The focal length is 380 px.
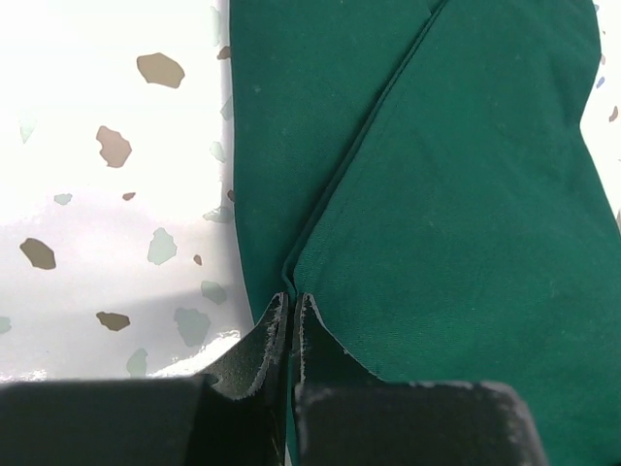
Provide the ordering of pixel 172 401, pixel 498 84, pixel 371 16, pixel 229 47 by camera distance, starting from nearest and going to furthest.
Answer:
pixel 172 401, pixel 229 47, pixel 371 16, pixel 498 84

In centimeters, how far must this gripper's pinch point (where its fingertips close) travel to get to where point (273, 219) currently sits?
4.3

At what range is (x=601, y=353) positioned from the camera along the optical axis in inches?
9.64

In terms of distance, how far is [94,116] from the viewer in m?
0.150

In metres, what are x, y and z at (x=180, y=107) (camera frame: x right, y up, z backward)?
(-0.060, 0.056, -0.165)

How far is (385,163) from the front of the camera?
197 millimetres

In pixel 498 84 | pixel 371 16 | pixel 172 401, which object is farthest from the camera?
pixel 498 84

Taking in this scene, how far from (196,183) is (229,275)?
4.5 centimetres

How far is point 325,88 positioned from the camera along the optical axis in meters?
0.187

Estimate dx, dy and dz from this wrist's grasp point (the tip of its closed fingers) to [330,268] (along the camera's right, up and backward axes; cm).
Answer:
(1.5, 0.9, -3.2)

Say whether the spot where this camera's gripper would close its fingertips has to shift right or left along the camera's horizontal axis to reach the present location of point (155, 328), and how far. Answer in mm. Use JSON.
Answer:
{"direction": "left", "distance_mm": 62}

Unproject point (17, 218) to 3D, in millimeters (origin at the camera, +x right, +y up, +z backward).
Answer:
(-112, 6, -140)

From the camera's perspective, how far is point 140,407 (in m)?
0.032

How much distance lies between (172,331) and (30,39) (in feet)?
0.414

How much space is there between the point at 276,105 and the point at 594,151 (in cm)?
29.1

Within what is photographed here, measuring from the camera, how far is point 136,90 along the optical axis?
0.513 feet

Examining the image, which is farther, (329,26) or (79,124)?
(329,26)

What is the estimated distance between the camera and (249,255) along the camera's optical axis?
17.2 centimetres

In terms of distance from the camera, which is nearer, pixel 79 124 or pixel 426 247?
pixel 79 124

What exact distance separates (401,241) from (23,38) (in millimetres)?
180

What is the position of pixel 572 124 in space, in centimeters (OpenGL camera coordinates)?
(18.0, 7.8, -26.3)

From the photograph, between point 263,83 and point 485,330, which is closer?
point 263,83

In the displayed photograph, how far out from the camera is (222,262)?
0.579ft

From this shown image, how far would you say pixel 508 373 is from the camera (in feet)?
0.725

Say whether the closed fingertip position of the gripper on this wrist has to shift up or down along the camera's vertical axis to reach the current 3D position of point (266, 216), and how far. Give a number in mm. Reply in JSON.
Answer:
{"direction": "up", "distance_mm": 33}

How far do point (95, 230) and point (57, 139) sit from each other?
0.037 meters

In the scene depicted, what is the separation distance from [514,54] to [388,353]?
0.656ft
